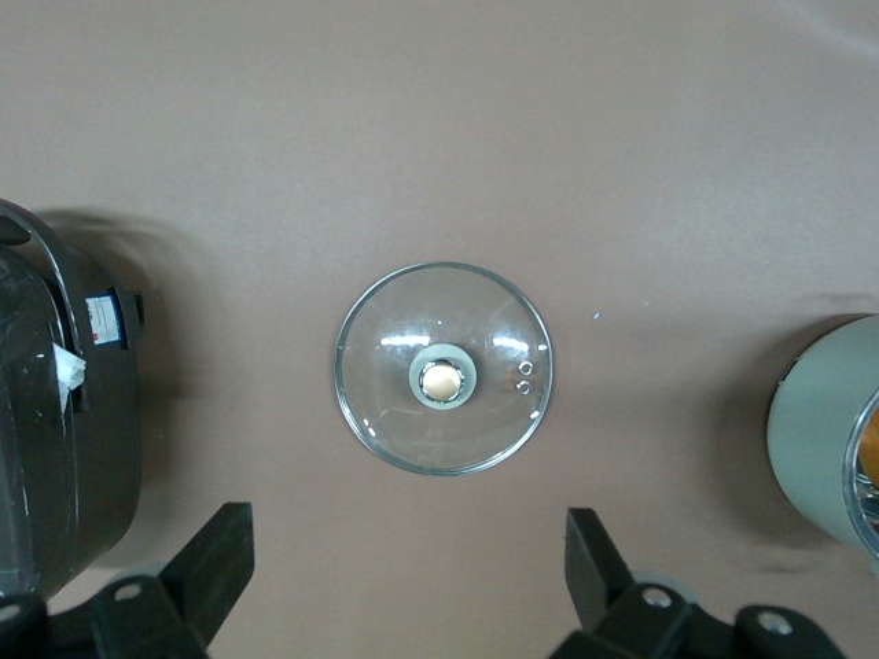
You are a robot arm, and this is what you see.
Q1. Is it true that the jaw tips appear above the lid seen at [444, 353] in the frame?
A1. No.

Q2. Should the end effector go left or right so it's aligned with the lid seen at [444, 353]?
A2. Pretty sure it's right.

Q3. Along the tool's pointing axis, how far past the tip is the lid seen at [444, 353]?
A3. 38.4 cm.

